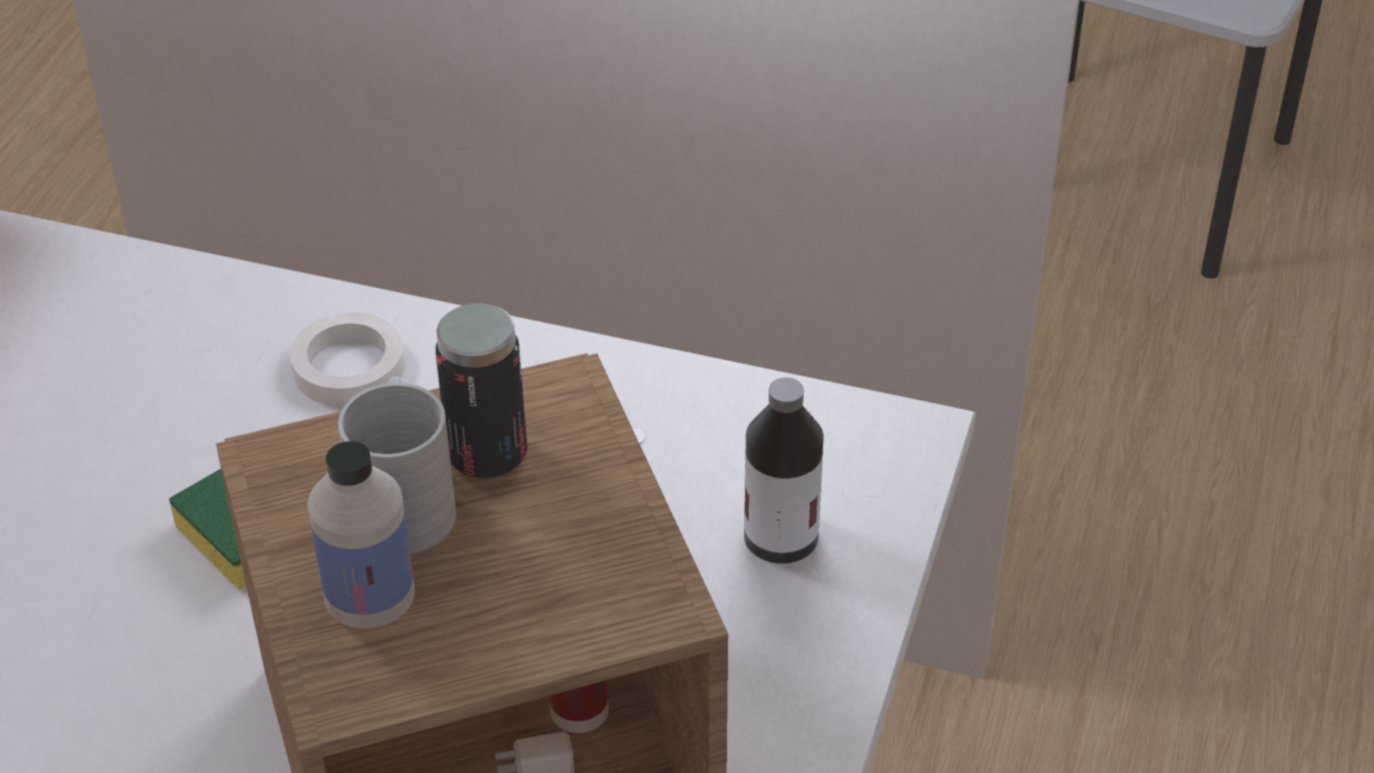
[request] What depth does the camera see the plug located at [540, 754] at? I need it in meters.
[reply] 1.77
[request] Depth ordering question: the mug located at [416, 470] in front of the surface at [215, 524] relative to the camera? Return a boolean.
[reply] true
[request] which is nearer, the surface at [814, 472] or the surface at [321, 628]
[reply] surface at [321, 628]
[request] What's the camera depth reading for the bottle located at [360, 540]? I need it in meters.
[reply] 1.51
